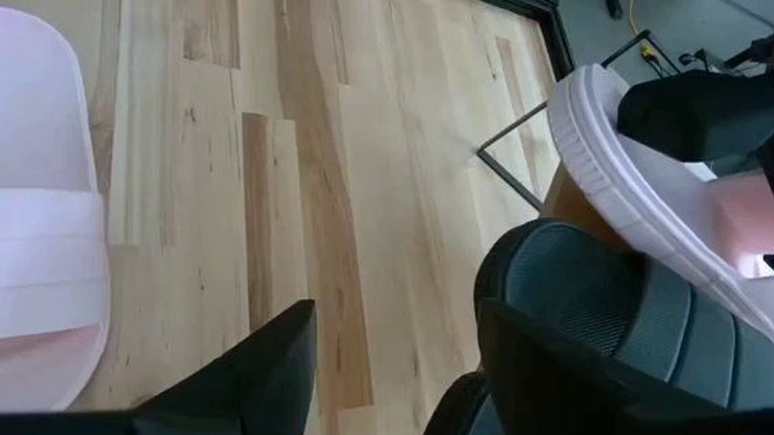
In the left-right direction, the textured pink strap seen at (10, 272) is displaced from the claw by 17.7 cm left.
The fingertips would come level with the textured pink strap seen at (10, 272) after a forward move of 9.5 cm.
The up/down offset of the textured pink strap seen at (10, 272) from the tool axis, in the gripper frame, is 3.2 cm down.
